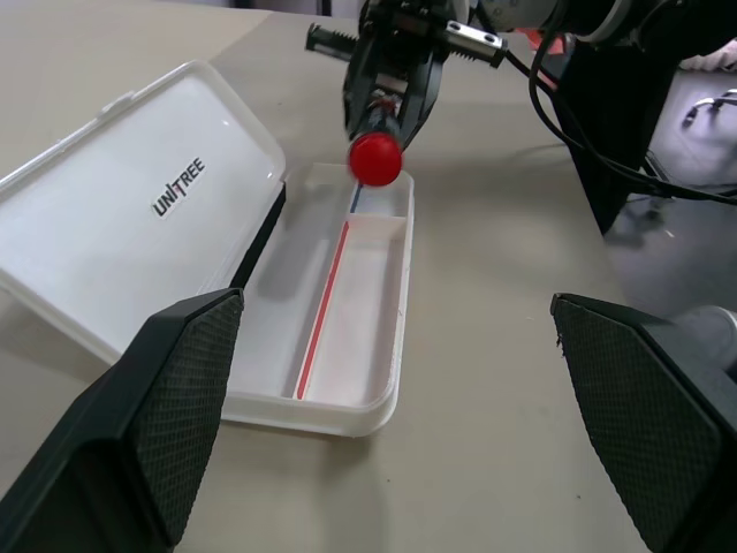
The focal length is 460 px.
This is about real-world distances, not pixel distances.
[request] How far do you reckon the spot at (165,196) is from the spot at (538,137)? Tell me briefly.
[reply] Straight line: 30.2 cm.
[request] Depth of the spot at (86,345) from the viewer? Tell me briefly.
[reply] Somewhere near 15.8 cm.
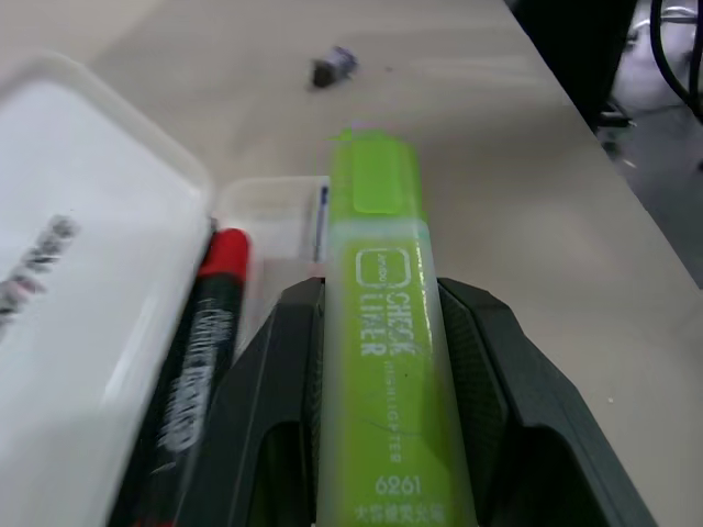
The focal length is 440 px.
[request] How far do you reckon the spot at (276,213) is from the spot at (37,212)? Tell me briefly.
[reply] Straight line: 9.1 cm.
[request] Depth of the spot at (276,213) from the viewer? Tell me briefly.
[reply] Somewhere near 19.5 cm.
